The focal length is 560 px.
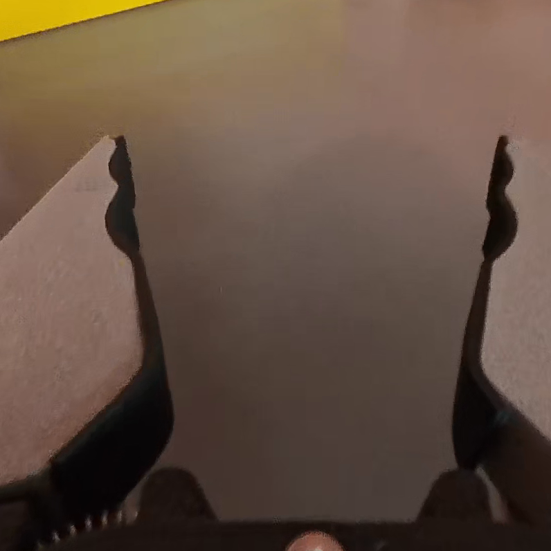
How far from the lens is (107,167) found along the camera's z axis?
0.379 ft

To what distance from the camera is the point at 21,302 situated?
87 millimetres

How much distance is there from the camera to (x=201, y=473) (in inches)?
7.96

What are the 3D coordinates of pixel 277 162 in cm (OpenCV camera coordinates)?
(0.2, -6.1, 27.9)

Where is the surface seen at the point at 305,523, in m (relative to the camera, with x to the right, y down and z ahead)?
(0.003, 0.022, 0.058)

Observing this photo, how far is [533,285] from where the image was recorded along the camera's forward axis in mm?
85

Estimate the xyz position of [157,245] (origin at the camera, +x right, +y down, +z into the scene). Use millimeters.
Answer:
(-53, -17, 259)

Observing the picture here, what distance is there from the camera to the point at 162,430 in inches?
3.31

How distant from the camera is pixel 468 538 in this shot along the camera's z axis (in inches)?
2.19

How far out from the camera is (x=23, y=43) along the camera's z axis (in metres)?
0.371

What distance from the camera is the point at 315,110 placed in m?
0.299

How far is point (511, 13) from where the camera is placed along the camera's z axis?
0.331m
